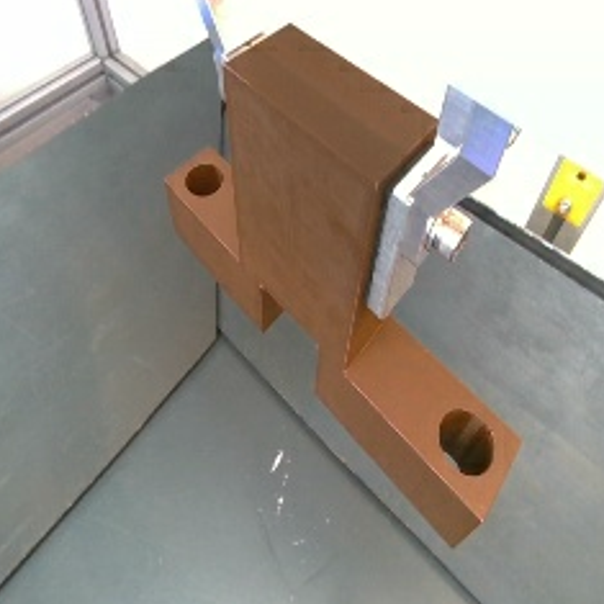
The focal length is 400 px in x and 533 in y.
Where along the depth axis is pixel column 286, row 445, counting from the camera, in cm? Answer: 38.9
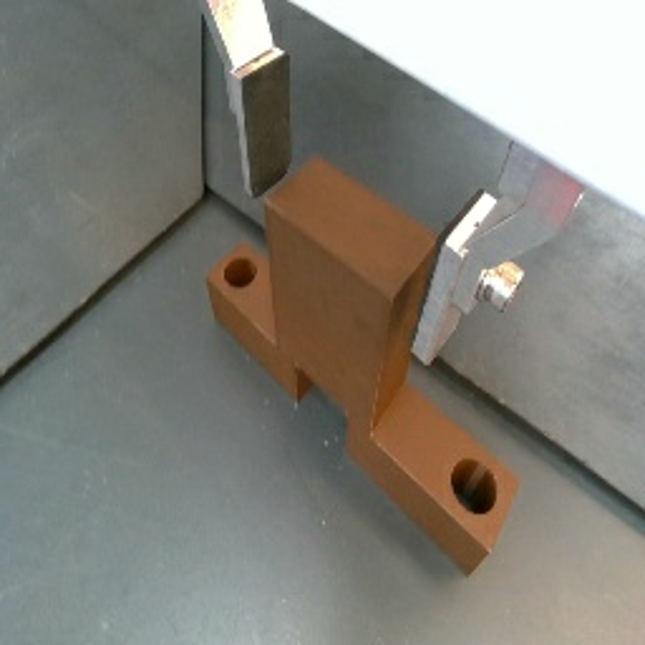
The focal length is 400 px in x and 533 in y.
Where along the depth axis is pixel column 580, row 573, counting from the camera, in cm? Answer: 18.1
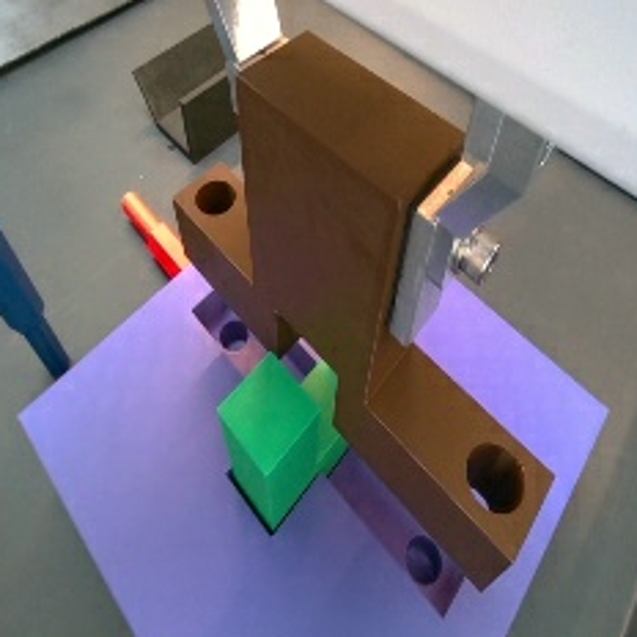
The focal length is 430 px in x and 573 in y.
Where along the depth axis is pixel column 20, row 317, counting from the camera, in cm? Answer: 25.1
